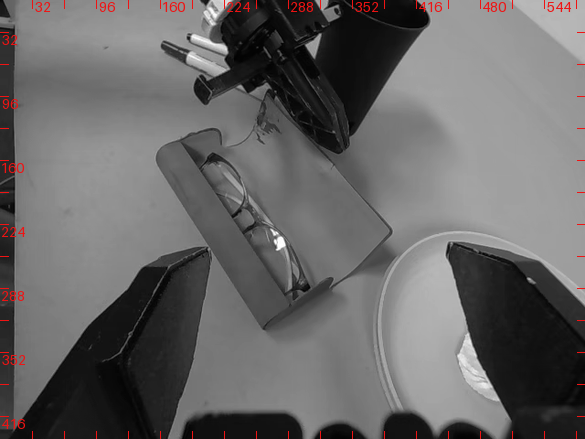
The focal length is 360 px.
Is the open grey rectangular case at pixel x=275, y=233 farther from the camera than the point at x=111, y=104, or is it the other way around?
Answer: The point at x=111, y=104.
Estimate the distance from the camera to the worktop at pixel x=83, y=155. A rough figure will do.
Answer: 269 millimetres.
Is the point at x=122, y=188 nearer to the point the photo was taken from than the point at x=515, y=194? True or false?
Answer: True.
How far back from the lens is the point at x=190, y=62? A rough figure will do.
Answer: 324 millimetres.
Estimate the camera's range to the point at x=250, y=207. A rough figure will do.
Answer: 262 millimetres.
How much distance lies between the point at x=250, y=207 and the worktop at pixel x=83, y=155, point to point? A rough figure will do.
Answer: 134 millimetres.
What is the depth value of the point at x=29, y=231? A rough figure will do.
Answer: 230 millimetres.
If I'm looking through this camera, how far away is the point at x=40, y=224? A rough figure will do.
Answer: 234 millimetres.
